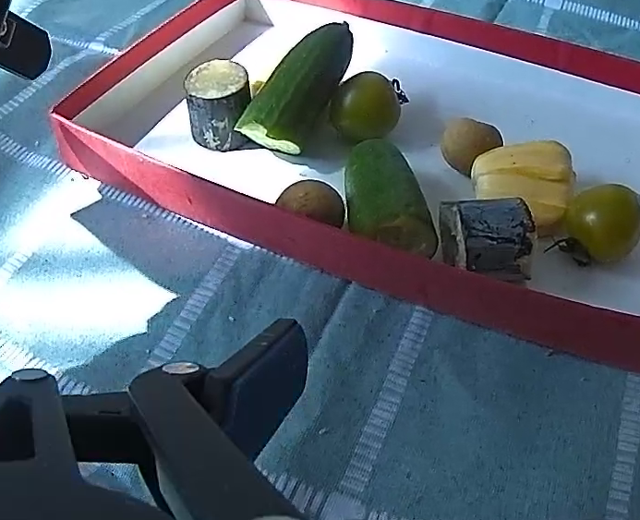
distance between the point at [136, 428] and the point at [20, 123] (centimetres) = 33
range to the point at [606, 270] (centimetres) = 29
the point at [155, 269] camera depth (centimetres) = 30
